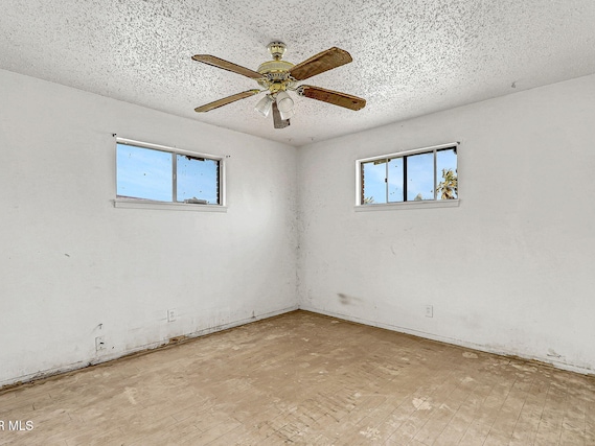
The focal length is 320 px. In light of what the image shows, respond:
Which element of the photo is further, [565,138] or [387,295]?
[387,295]

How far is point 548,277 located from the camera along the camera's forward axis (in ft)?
9.71

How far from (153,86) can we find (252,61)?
106cm

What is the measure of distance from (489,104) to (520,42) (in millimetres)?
1105

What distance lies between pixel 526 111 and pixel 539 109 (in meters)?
0.10

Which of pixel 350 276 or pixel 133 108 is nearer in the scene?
pixel 133 108

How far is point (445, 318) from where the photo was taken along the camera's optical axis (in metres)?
3.60

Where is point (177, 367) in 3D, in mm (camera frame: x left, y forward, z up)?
(1115, 2989, -1337)

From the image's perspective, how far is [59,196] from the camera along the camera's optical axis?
288 centimetres

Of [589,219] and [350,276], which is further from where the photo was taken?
[350,276]

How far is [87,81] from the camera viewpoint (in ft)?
9.31

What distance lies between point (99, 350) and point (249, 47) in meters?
3.02

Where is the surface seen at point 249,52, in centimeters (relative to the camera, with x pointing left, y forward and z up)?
(35, 236, 125)

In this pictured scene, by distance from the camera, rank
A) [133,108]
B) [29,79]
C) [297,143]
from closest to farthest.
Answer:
1. [29,79]
2. [133,108]
3. [297,143]

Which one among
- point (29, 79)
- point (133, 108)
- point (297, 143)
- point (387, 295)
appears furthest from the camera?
point (297, 143)

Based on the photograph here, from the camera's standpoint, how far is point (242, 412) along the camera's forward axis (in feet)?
7.40

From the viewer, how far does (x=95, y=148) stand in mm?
3099

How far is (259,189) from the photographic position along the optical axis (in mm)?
4621

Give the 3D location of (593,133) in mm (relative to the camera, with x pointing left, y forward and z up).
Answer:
(-2504, 2759, 761)

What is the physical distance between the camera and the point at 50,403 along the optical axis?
7.72 ft

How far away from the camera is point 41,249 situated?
9.09 ft

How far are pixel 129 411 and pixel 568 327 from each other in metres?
3.63

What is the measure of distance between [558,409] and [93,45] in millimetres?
4117
